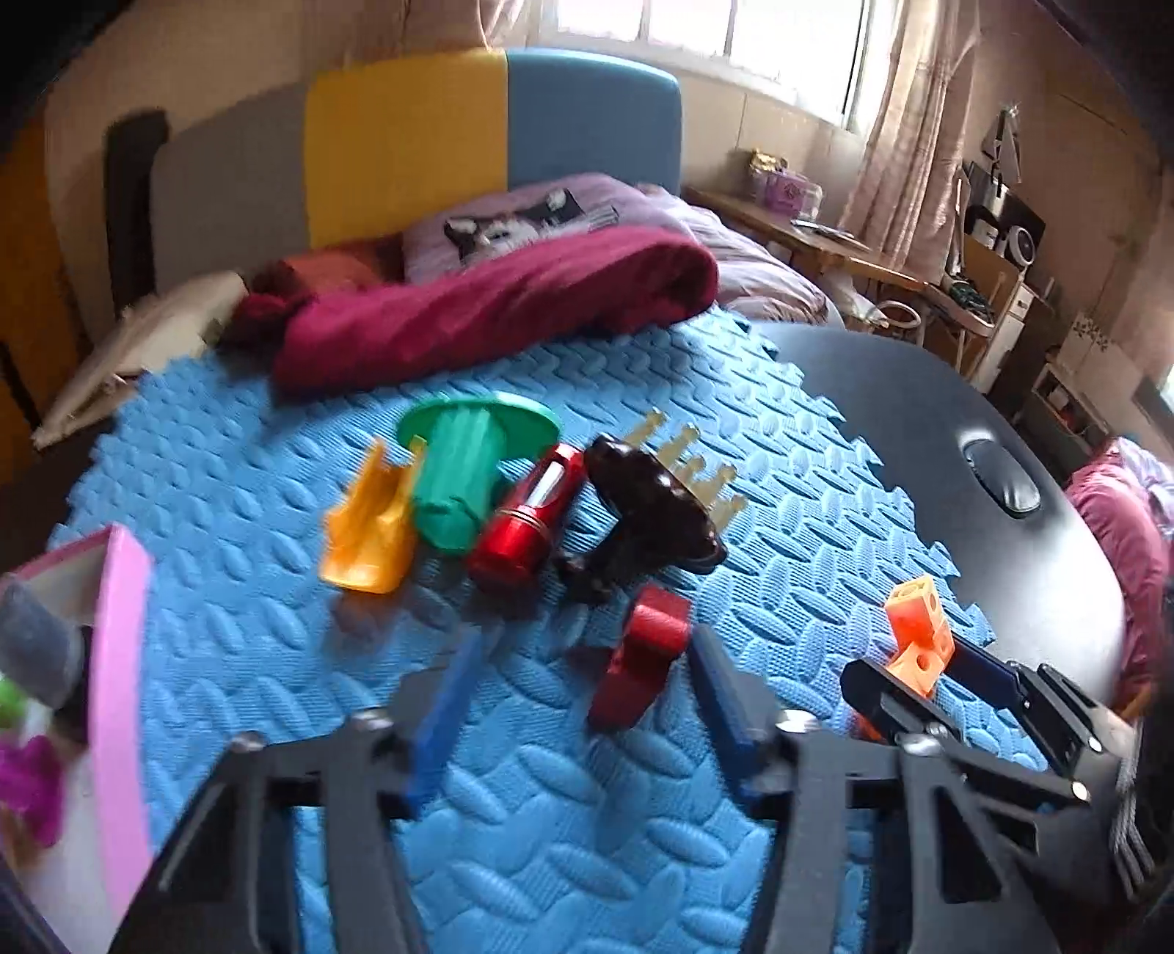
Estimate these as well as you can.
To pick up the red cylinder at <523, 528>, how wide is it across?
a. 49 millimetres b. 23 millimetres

b

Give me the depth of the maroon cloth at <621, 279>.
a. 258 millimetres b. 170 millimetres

a

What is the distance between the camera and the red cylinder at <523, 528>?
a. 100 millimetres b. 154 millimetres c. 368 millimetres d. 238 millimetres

b

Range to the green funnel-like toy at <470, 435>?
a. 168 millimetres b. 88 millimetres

a

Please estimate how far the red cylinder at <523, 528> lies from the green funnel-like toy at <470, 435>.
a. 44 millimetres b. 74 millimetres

a

